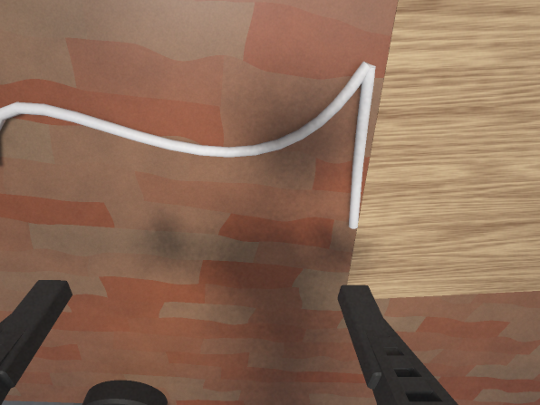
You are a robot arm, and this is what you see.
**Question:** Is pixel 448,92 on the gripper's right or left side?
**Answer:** right

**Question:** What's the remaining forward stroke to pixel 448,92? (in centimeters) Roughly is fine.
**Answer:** 9 centimeters

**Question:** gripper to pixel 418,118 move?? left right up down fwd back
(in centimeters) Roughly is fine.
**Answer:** 12 centimeters to the right, 3 centimeters up, 9 centimeters forward

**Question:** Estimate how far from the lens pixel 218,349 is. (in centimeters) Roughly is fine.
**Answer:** 28 centimeters

